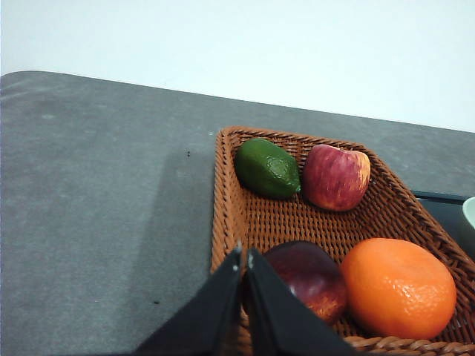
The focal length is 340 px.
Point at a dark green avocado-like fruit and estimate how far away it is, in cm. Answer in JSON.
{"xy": [267, 168], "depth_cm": 35.7}
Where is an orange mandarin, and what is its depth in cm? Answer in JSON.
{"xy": [399, 288], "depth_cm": 21.5}
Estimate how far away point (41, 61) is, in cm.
65.2
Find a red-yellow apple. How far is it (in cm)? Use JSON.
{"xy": [337, 176], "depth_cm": 34.3}
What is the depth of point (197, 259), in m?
0.30
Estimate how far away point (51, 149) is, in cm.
41.5
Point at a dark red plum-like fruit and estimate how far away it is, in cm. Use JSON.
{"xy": [309, 276], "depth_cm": 20.8}
